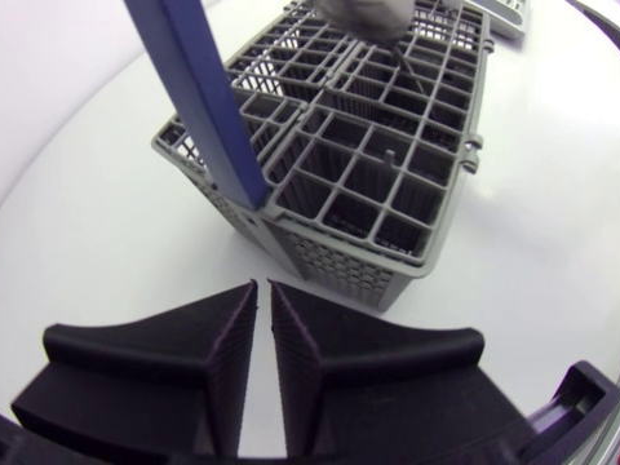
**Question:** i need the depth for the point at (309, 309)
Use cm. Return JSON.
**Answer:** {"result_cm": 7.4}

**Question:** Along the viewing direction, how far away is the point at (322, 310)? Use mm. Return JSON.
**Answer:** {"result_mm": 73}

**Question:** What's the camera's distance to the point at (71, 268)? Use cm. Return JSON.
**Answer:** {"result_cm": 25.5}

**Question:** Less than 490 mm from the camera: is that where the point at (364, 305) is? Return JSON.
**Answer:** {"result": true}

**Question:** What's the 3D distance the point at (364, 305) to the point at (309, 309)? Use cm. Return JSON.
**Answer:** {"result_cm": 13.7}

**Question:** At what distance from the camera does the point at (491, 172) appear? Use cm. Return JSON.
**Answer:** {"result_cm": 22.7}

